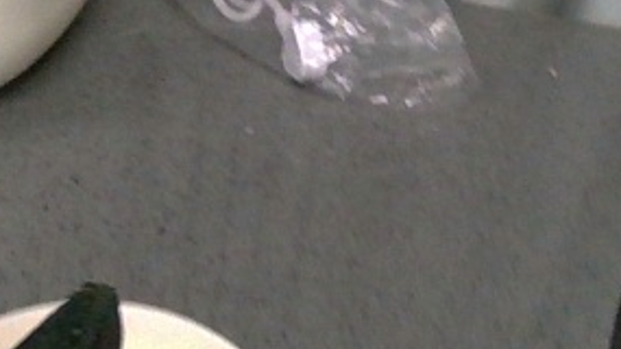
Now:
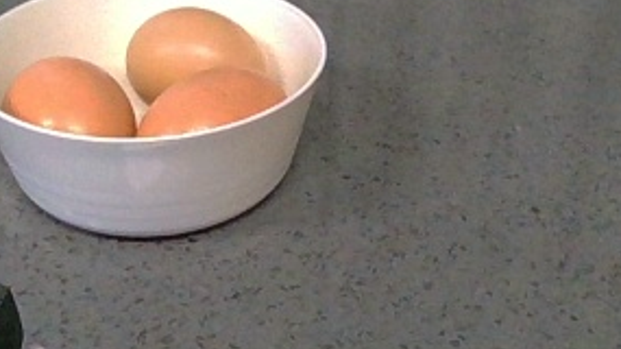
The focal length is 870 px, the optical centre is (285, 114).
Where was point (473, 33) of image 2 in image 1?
[482, 325]
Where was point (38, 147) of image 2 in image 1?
out of view
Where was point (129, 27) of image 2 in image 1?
out of view
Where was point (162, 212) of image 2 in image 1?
out of view
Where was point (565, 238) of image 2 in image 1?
out of view
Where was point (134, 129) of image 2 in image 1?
out of view
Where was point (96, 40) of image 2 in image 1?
out of view
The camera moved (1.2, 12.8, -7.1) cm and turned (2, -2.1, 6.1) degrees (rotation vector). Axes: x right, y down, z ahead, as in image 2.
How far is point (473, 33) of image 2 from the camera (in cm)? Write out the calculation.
Match in image 1: (482, 325)
Lens distortion: small
Without the rotation = (482, 325) rotated by (-2, 2.1, -6.1) degrees = (541, 335)
Shift in y = 335 − 33 = 302 px
Pixels from centre = 335 − 114 = 221 px
Depth = (focal length × move down − pixels from centre × move ahead) ÷ shift = (870 × 12.8 − 221 × (-7.1)) ÷ 302 = (11136 − (-1569.1)) ÷ 302 = 12705.1 ÷ 302 = 42.1 cm
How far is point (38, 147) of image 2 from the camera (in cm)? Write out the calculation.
Match in image 1: out of view, so can't triangulate
Depth ≈ 25.2 cm
